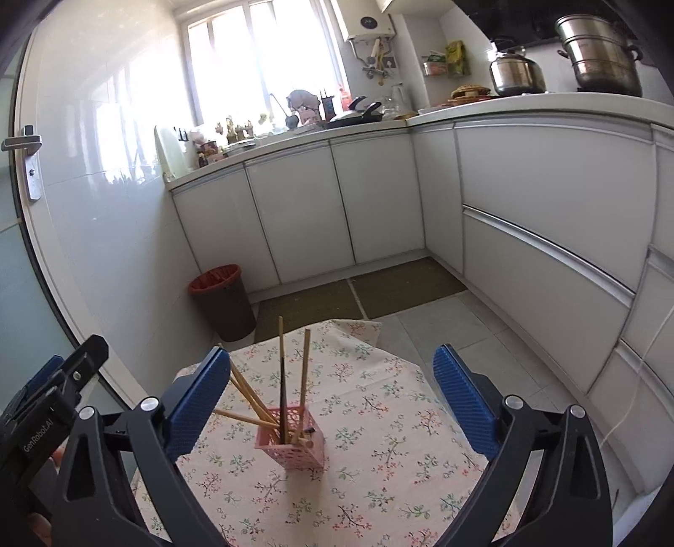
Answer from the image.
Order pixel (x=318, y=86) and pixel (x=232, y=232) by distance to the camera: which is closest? pixel (x=232, y=232)
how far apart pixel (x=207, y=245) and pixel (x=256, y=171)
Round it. 44 centimetres
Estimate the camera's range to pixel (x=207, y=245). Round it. 118 centimetres
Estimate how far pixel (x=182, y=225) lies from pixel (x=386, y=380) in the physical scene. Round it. 116 centimetres
